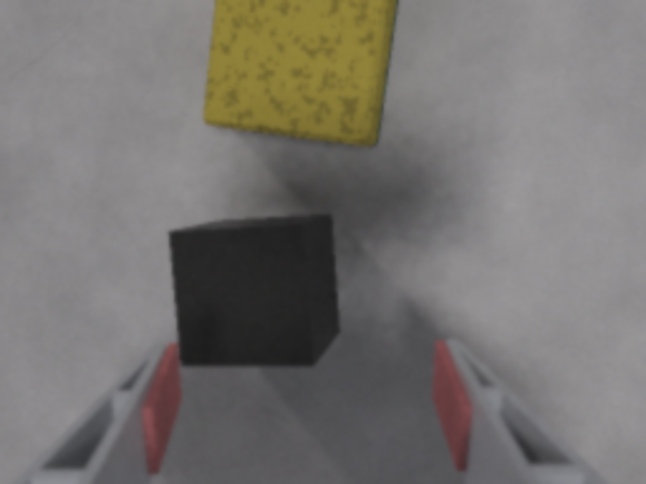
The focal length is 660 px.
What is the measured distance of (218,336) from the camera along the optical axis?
0.229m

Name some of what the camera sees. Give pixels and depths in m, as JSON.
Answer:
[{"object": "block", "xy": [256, 291], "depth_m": 0.224}]

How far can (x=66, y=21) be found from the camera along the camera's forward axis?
280mm

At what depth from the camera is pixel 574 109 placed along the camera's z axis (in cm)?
24.2

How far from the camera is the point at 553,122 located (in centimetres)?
24.4

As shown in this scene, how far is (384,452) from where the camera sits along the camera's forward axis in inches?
10.72
